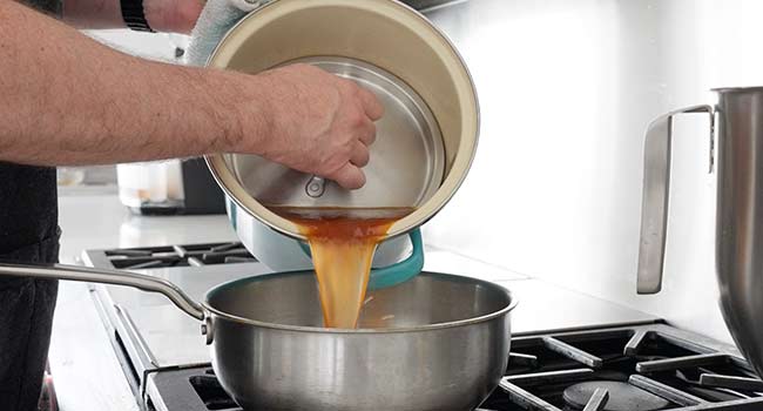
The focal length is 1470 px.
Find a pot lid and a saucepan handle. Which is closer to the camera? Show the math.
Pot lid: pixel (390, 153), depth ~ 130.8 cm
Saucepan handle: pixel (659, 196), depth ~ 117.6 cm
Comparison: 117.6 < 130.8
Answer: saucepan handle
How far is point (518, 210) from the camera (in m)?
1.817
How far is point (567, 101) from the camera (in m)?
1.668
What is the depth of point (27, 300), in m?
1.334
